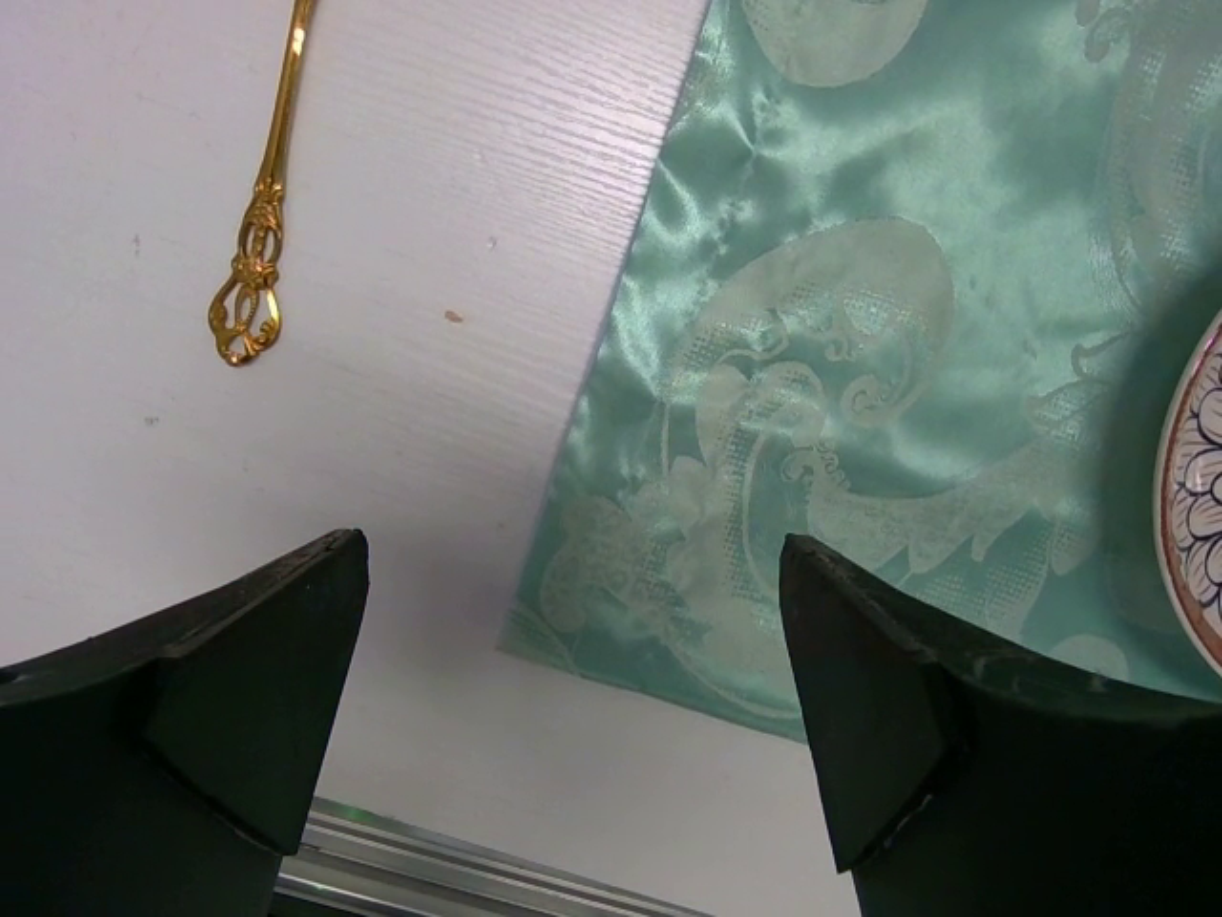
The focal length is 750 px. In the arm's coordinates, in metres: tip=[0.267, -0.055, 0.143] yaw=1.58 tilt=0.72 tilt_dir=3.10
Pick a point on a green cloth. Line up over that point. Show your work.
Green cloth: at (927, 218)
Where the gripper would land: (568, 451)
Gap right in the image ≈ 0.125 m
Gap up in the image ≈ 0.083 m
Image right, in the arm's axes = (cos(yaw), sin(yaw)) = (cos(1.58), sin(1.58)) = (-0.009, 1.000)
Image up, in the arm's axes = (-sin(yaw), cos(yaw)) = (-1.000, -0.009)
Move = gap right · image right + gap up · image up = 0.125 · (-0.009, 1.000) + 0.083 · (-1.000, -0.009) = (-0.084, 0.124) m
Target = tip + move = (0.267, -0.055) + (-0.084, 0.124) = (0.183, 0.069) m
Length of the move = √((-0.084)² + 0.124²) = 0.150 m
Already lined up (within 0.02 m)? 0.150 ≥ 0.02, so no
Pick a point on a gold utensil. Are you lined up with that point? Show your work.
Gold utensil: at (260, 234)
Where the gripper would land: (568, 451)
Gap right in the image ≈ -0.108 m
Gap up in the image ≈ 0.078 m
Image right, in the arm's axes = (cos(yaw), sin(yaw)) = (cos(1.58), sin(1.58)) = (-0.009, 1.000)
Image up, in the arm's axes = (-sin(yaw), cos(yaw)) = (-1.000, -0.009)
Move = gap right · image right + gap up · image up = -0.108 · (-0.009, 1.000) + 0.078 · (-1.000, -0.009) = (-0.077, -0.109) m
Target = tip + move = (0.267, -0.055) + (-0.077, -0.109) = (0.190, -0.164) m
Length of the move = √((-0.077)² + (-0.109)²) = 0.133 m
Lined up (within 0.02 m)? 0.133 ≥ 0.02, so no
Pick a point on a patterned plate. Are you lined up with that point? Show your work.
Patterned plate: at (1190, 449)
Where the gripper would land: (568, 451)
Gap right in the image ≈ 0.223 m
Gap up in the image ≈ 0.002 m
Image right, in the arm's axes = (cos(yaw), sin(yaw)) = (cos(1.58), sin(1.58)) = (-0.009, 1.000)
Image up, in the arm's axes = (-sin(yaw), cos(yaw)) = (-1.000, -0.009)
Move = gap right · image right + gap up · image up = 0.223 · (-0.009, 1.000) + 0.002 · (-1.000, -0.009) = (-0.004, 0.223) m
Target = tip + move = (0.267, -0.055) + (-0.004, 0.223) = (0.263, 0.168) m
Length of the move = √((-0.004)² + 0.223²) = 0.223 m
Lined up (within 0.02 m)? 0.223 ≥ 0.02, so no
